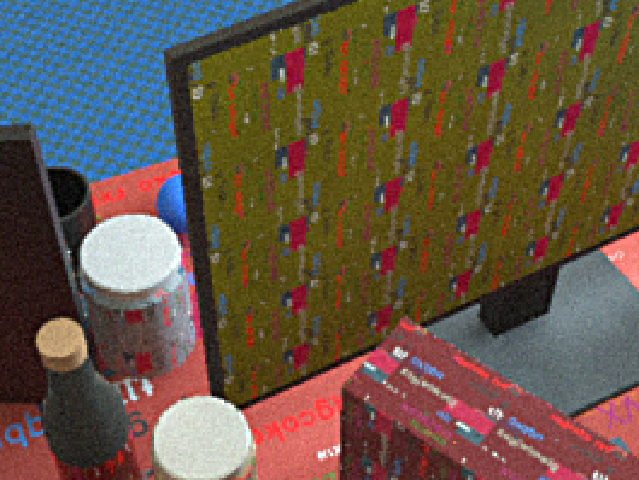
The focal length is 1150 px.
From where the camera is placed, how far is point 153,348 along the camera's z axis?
0.937 metres

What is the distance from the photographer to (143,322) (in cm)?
90.6

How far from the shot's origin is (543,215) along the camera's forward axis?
2.845 ft

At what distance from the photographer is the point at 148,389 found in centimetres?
96.8

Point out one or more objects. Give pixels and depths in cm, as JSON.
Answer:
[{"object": "bottle", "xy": [90, 437], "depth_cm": 77.1}]

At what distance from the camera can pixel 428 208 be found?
78.3cm

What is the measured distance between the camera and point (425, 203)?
30.63 inches

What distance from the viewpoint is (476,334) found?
0.995m

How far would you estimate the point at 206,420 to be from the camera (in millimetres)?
798
